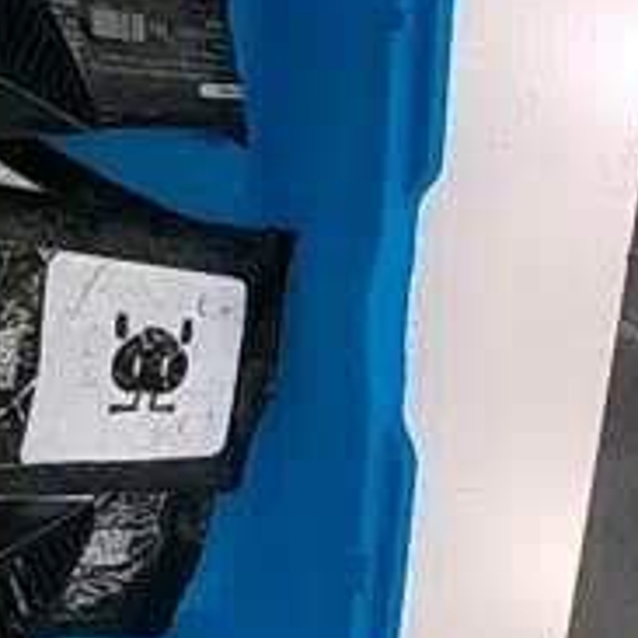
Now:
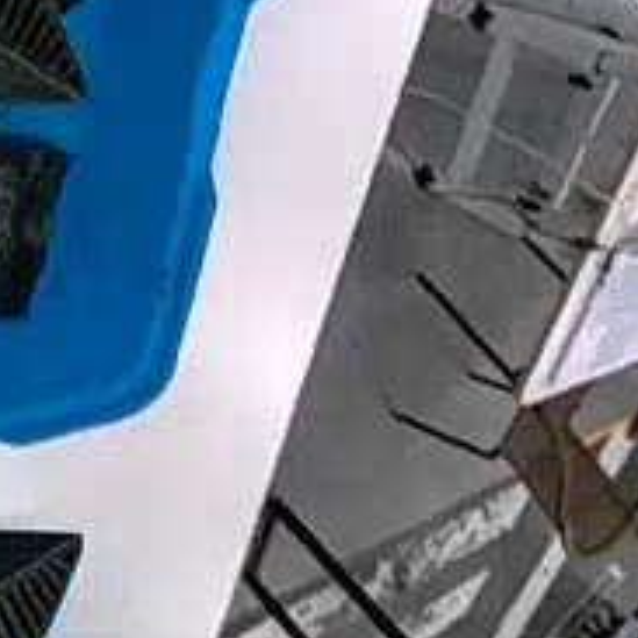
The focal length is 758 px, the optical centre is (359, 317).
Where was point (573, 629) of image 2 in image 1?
out of view
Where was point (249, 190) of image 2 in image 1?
[460, 416]
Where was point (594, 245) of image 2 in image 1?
out of view
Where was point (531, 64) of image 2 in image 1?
out of view
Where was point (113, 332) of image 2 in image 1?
out of view
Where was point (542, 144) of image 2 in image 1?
out of view
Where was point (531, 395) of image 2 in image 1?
out of view
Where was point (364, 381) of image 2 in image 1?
[631, 575]
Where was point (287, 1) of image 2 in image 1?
[469, 189]
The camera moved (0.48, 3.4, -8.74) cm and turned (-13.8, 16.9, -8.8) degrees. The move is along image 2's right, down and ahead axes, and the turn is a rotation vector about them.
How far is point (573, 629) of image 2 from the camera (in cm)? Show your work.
Same point in image 1: out of view, so can't triangulate
Estimated depth ≈ 792.4 cm
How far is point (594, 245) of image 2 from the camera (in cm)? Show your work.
Same point in image 1: out of view, so can't triangulate
Estimated depth ≈ 97.2 cm
